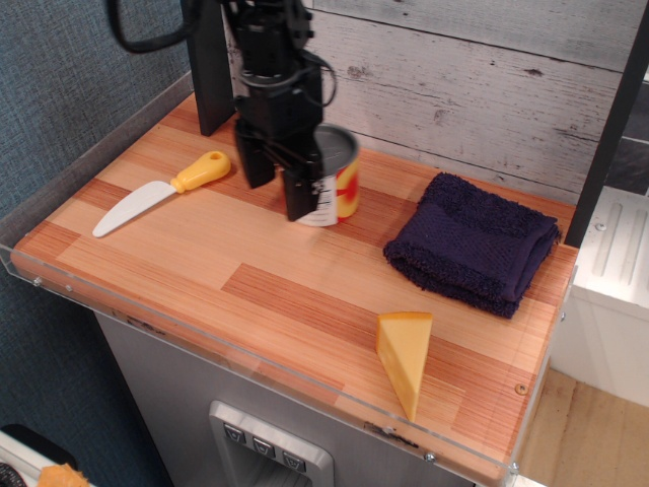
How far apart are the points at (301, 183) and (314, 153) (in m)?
0.026
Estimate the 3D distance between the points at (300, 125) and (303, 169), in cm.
3.5
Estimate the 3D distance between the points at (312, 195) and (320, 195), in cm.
0.7
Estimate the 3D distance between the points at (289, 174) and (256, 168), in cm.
7.0
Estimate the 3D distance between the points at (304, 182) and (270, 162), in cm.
7.3
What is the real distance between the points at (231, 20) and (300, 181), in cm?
11.3
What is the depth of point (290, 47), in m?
0.395
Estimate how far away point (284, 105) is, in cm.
41.6
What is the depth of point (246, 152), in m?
0.473
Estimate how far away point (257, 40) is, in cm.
38.5
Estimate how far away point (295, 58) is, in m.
0.416
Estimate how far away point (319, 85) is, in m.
0.427
